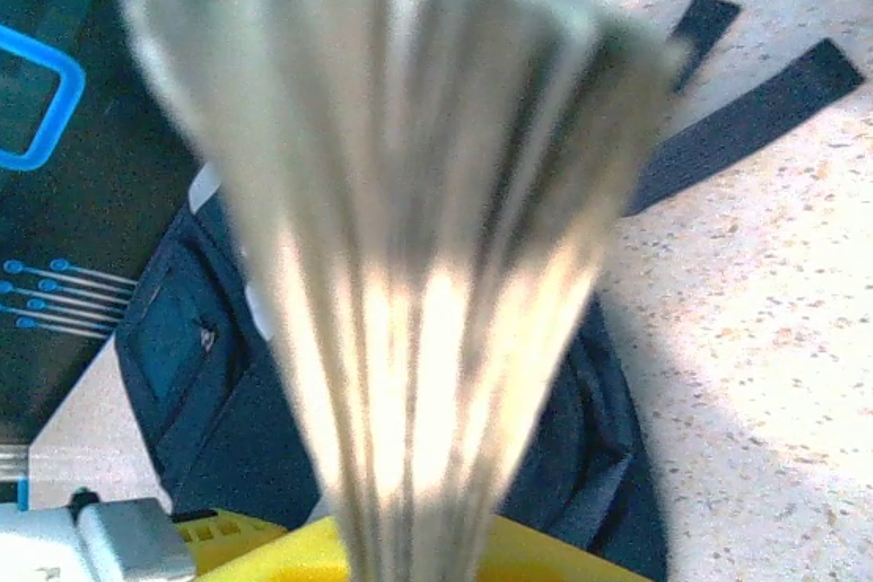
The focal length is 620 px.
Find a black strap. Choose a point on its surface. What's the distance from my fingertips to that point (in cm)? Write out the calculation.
Where the fingertips would meet: at (412, 530), depth ≈ 9.3 cm
Black strap: at (821, 74), depth ≈ 25.0 cm
Forward = object depth - fingertip depth = 25.0 - 9.3 = 15.7 cm
Right of the fingertips ≈ 17.0 cm
Down from the fingertips ≈ -12.8 cm
Straight-line distance = √(forward² + right² + down²) = √(15.7² + 17.0² + (-12.8)²) = 26.4 cm
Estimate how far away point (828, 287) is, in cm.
23.7
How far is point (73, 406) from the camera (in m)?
0.80
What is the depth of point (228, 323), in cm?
40.3
